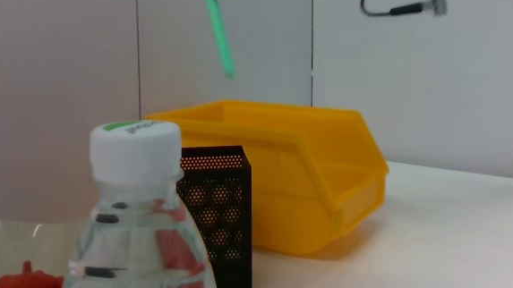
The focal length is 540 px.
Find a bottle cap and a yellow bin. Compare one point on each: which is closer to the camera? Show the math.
Bottle cap: at (132, 151), depth ≈ 18.5 cm
Yellow bin: at (309, 209), depth ≈ 48.2 cm
Compare the depths: 18.5 < 48.2
Answer: bottle cap
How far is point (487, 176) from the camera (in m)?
0.773
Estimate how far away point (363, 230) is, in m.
0.579
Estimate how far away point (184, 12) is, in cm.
64.2
